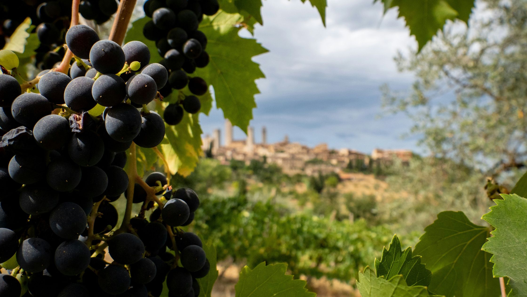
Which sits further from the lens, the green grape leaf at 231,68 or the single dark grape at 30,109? the green grape leaf
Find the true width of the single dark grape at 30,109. approximately 0.014 meters
